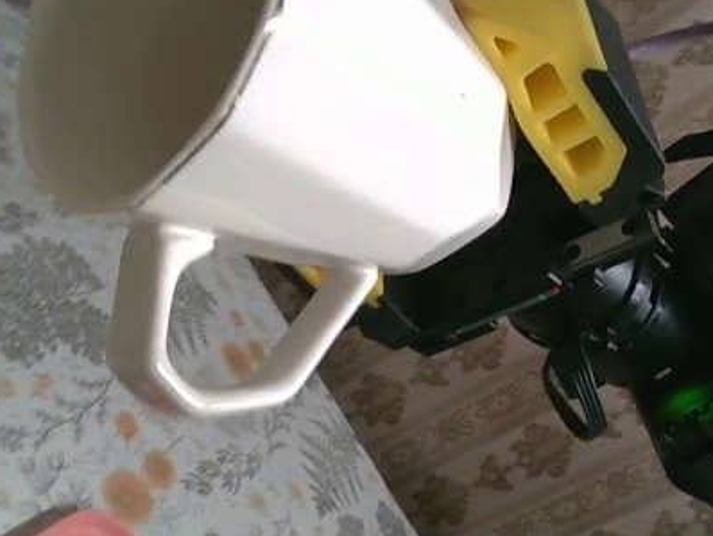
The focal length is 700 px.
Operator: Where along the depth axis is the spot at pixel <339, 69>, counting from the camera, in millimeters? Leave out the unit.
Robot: 123
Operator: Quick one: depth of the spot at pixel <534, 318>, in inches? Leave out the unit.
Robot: 10.0
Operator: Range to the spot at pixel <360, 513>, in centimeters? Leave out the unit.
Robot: 68.0
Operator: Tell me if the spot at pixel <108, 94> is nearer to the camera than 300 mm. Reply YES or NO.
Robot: YES.
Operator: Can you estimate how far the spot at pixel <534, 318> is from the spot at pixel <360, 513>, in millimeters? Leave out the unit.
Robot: 486
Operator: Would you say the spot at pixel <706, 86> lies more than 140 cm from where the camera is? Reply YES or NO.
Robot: NO.
